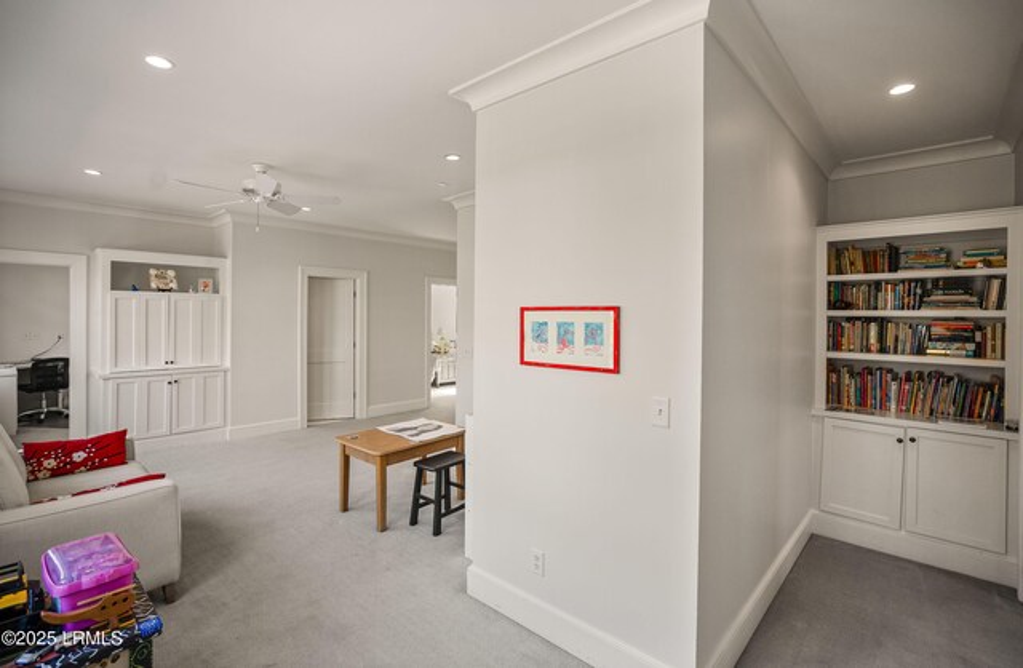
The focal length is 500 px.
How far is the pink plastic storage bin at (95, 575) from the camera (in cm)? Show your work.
Edges: (40, 578), (136, 578)
Physical size ≈ 27.9 cm
Size in pixels = 136 − 40 = 96 px
Distance from the camera = focal length × physical size ÷ size in pixels = 500 × 27.9 ÷ 96 = 145.3 cm
